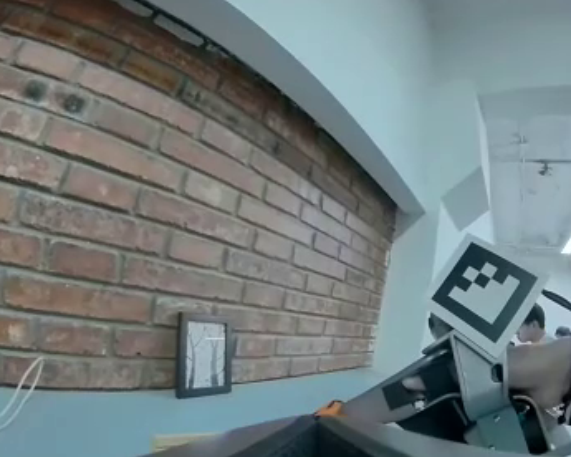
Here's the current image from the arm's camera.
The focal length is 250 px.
Question: Which is farther out, the point at (457,264) or the point at (263,139)?
Answer: The point at (263,139), it's more distant.

Question: From the camera, how far is the point at (222,115)?
Answer: It's roughly 52.9cm from the lens.

Question: Estimate the true distance between the point at (287,313) and the point at (457,264).
Answer: It's about 50.9cm.

Question: In this image, which is closer: the point at (129,143) or the point at (359,292)?
Answer: Going with the point at (129,143).

Question: The point at (149,260) or the point at (287,313): which one is farther away from the camera?
Answer: The farther one is the point at (287,313).

